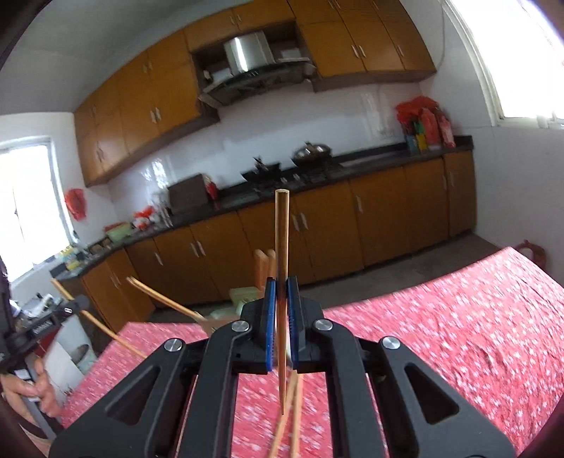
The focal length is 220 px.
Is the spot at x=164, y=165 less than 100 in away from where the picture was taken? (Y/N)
Y.
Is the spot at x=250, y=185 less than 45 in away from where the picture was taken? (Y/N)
N.
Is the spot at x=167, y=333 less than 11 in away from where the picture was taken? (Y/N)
N.
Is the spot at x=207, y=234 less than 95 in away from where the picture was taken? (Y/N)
Y.
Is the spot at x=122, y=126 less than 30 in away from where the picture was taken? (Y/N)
N.
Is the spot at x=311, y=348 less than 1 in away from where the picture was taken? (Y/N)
N.
